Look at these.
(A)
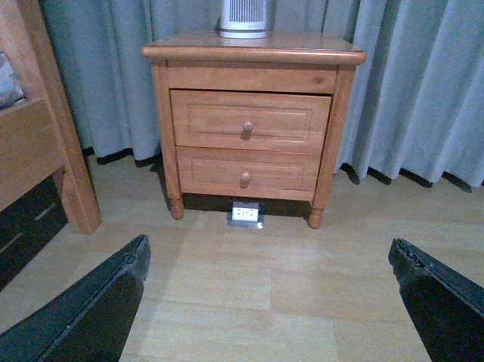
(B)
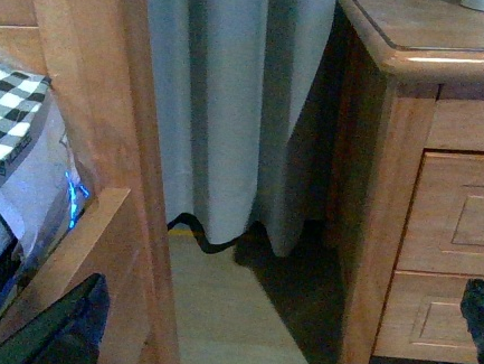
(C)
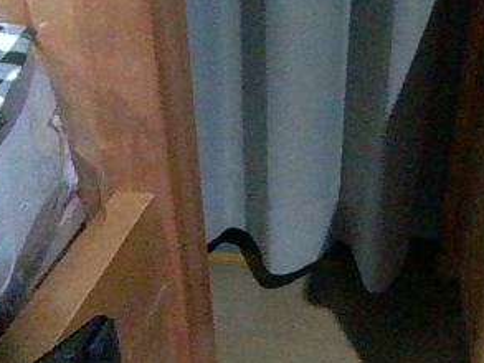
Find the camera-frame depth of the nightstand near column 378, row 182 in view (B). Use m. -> 0.426 meters
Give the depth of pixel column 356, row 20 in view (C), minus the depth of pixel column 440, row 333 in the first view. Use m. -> 0.678 meters
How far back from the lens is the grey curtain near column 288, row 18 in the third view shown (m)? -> 0.725 meters
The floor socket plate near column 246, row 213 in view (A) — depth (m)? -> 0.936 meters
